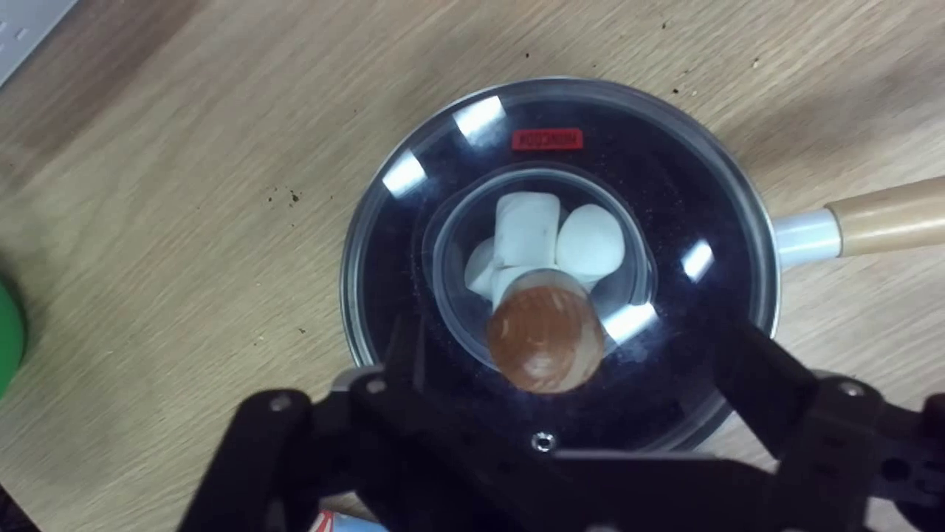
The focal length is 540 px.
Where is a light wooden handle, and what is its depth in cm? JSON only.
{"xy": [892, 221], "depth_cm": 19.4}
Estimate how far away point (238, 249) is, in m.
0.32
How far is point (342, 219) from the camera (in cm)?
30.8
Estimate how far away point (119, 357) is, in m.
0.35
